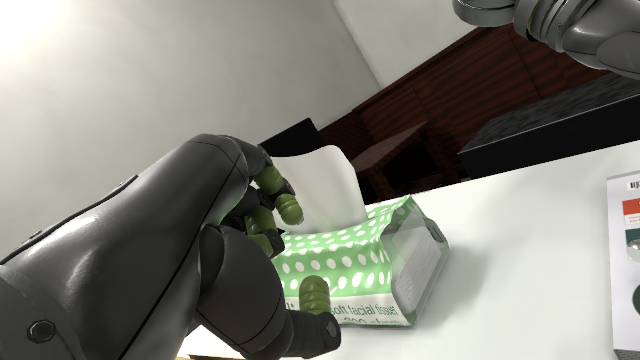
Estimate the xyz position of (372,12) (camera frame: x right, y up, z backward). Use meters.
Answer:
(0.374, 1.193, -2.224)

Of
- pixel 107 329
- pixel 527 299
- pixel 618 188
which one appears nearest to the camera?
pixel 107 329

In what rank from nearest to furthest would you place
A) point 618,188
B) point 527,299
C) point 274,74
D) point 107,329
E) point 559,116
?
point 107,329
point 527,299
point 618,188
point 559,116
point 274,74

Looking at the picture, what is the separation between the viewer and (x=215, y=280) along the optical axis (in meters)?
0.092

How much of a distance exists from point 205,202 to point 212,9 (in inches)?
81.80

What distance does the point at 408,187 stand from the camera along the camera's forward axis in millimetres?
1953

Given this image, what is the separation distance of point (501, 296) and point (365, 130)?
2052mm

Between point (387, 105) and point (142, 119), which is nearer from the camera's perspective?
point (142, 119)

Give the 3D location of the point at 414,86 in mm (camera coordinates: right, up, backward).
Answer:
(557, 551, -1839)

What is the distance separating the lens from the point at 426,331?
0.242 metres

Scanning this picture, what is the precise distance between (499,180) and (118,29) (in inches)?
70.89

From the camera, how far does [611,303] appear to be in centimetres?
17.3

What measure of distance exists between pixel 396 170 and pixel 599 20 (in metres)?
2.094

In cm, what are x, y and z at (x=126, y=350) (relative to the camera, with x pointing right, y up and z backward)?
(-3.9, -3.4, -6.2)

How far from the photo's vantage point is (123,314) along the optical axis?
0.212ft

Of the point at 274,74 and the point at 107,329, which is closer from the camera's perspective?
the point at 107,329

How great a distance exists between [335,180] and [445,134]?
1.720m

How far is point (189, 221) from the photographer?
0.293ft

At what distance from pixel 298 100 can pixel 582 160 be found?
5.874 ft

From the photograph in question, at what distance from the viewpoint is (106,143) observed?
4.541 feet

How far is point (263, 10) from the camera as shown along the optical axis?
2.021m

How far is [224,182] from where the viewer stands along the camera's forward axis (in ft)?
0.373

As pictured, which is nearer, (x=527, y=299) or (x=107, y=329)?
(x=107, y=329)
